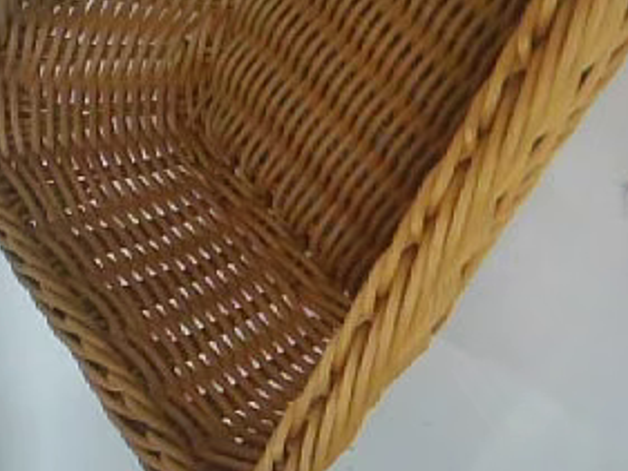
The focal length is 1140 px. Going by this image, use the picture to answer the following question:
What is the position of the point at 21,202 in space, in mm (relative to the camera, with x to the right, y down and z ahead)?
(-91, -11, 363)

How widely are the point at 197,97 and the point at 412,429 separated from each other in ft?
0.455

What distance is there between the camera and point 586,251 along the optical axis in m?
0.313

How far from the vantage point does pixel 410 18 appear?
339 millimetres

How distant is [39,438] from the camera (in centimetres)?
52.7

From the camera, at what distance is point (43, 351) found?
0.516 metres

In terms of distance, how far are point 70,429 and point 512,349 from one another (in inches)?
9.60

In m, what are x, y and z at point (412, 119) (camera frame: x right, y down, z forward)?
(0.030, -0.035, 0.343)

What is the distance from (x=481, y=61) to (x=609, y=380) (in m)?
0.097

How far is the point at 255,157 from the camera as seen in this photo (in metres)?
0.391

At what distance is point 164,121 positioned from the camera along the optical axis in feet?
1.318

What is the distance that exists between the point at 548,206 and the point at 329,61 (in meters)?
0.089

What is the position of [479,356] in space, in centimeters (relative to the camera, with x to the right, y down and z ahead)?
(5.0, 3.7, 34.3)

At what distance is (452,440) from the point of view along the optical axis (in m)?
0.355

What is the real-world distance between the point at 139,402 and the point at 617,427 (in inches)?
5.16

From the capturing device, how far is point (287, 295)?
359 millimetres

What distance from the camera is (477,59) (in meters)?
0.324
